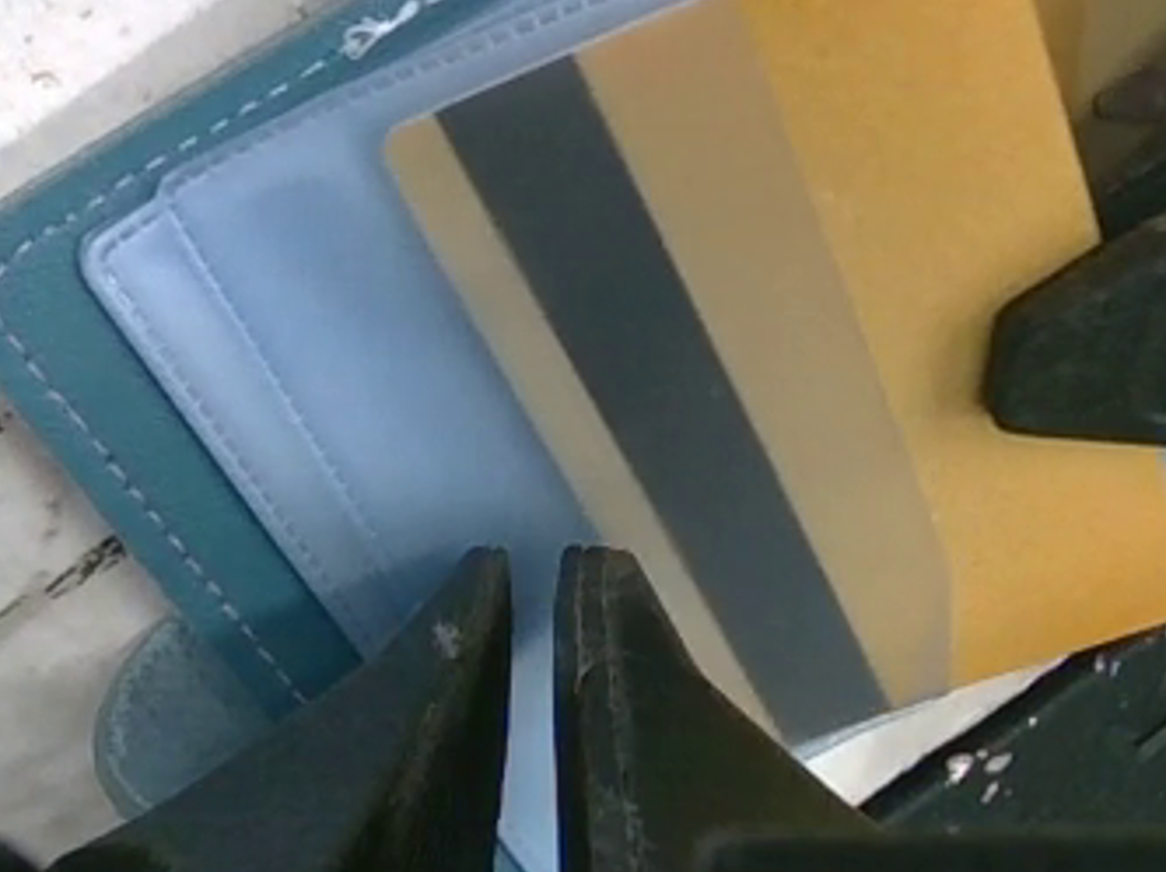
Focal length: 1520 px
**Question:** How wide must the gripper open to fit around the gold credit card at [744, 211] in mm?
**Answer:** 54 millimeters

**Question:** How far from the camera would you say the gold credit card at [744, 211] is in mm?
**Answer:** 142 millimeters

